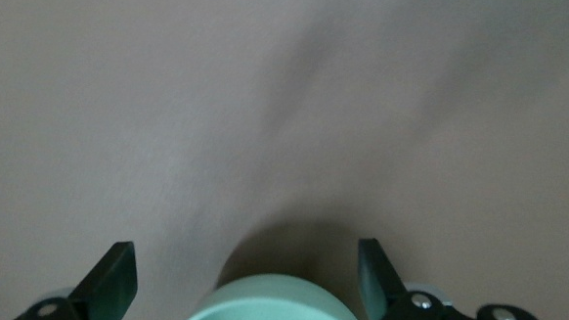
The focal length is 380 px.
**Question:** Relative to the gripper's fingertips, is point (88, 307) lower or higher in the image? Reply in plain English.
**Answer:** Point (88, 307) is lower in the image.

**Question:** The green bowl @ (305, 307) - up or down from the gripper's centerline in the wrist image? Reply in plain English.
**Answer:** Go down.

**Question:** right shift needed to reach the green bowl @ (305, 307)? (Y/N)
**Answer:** Y

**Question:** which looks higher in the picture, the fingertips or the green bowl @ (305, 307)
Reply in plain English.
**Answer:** In the picture, the fingertips appear higher than the green bowl @ (305, 307).

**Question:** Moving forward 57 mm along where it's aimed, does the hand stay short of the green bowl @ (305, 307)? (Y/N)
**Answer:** N

